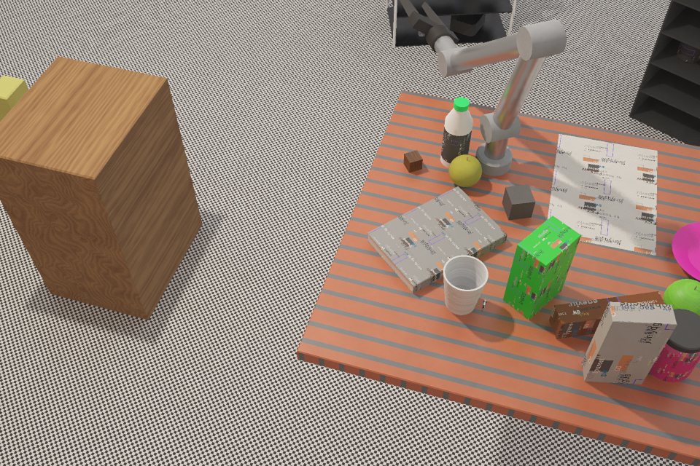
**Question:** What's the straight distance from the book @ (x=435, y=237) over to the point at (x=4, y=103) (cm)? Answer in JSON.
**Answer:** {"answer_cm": 155}

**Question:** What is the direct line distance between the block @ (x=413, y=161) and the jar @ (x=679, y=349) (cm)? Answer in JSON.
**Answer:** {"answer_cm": 64}

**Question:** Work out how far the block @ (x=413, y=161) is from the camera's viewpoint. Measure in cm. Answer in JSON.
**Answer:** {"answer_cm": 159}

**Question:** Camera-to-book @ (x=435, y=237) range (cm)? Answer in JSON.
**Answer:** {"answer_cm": 146}

